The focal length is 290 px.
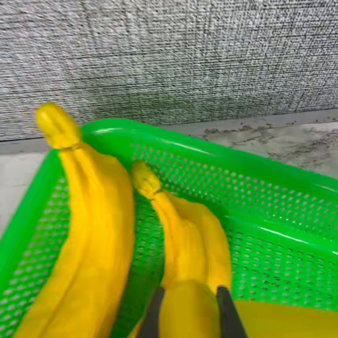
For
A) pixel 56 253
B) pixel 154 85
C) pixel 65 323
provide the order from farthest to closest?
pixel 154 85 → pixel 56 253 → pixel 65 323

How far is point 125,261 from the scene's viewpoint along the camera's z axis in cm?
28.3

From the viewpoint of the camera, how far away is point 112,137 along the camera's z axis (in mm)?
291

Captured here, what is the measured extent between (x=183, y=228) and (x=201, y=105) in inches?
6.44

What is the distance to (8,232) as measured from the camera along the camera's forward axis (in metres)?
0.265

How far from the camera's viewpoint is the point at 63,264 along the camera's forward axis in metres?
0.280

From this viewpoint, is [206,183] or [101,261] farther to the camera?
[206,183]

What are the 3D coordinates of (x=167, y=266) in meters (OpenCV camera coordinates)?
(-0.001, 0.083, 0.283)

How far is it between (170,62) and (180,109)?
0.261ft

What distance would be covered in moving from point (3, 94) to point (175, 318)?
1.140 ft

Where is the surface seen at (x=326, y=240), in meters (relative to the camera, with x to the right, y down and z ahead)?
(0.178, 0.075, 0.326)

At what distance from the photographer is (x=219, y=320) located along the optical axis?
0.081 metres

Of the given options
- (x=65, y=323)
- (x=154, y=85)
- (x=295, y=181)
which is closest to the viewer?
(x=65, y=323)

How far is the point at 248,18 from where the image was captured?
26.5cm

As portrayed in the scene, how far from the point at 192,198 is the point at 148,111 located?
0.123m

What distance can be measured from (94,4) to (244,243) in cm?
27.4

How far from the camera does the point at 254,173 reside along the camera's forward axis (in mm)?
277

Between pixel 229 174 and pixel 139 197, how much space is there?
0.117 metres

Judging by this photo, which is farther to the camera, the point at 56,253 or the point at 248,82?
the point at 248,82

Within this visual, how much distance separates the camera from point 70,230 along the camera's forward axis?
0.952 feet

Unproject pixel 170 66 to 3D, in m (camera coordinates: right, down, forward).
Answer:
(0.002, -0.106, 0.315)

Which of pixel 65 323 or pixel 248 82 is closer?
pixel 65 323

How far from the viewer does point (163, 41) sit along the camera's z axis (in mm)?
284
